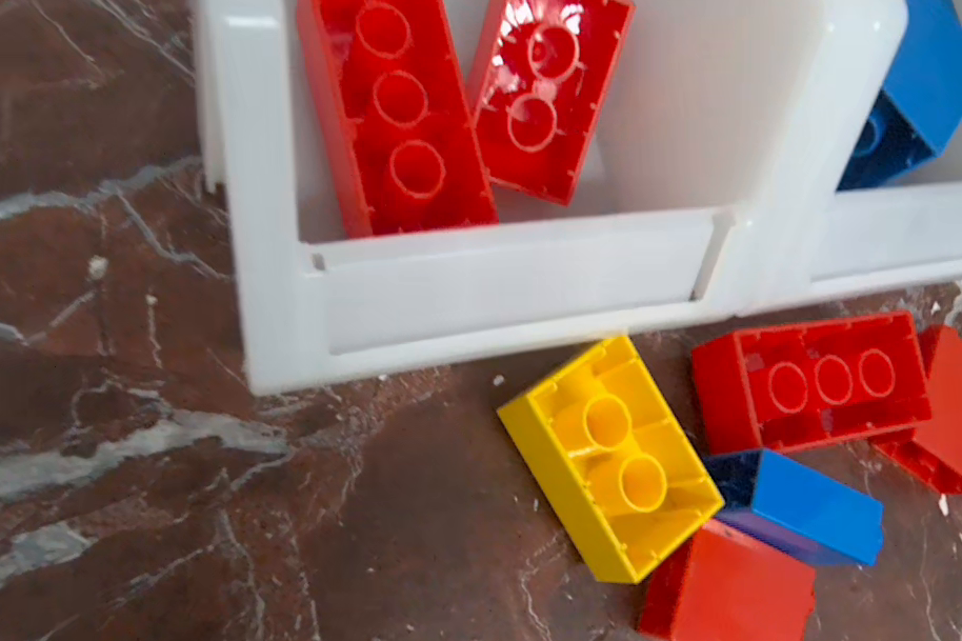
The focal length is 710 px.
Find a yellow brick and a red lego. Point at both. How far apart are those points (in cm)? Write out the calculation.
Yellow brick: at (595, 431), depth ≈ 17.3 cm
Red lego: at (371, 4), depth ≈ 16.6 cm
Gap in the image plane ≈ 10.8 cm
Depth gap = 17.3 − 16.6 = 0.7 cm
Distance = √(gap in the image plane² + depth gap²) = √(10.8² + 0.7²) = 10.8 cm
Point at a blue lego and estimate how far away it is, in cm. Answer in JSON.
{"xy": [805, 514], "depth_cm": 17.3}
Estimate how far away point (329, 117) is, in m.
0.162
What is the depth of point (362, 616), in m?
0.166
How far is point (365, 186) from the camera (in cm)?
16.3
